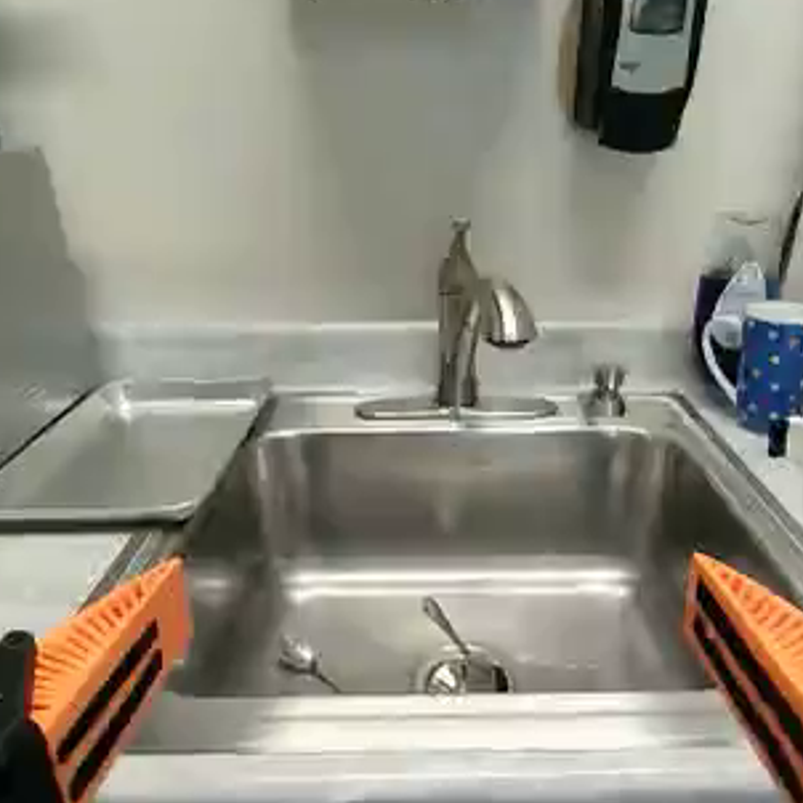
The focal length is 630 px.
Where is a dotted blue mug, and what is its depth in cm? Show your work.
Position in the image: (783, 331)
Opposite edges: (743, 424), (782, 302)
Span in the image = √((782 − 743)² + (424 − 302)²) = 128 px
True span ≈ 14.6 cm
Distance = focal length × true span ÷ span in the image = 630 × 14.6 ÷ 128 = 71.9 cm
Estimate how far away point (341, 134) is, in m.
0.77
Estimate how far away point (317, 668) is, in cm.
70.7
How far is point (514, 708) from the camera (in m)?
0.41
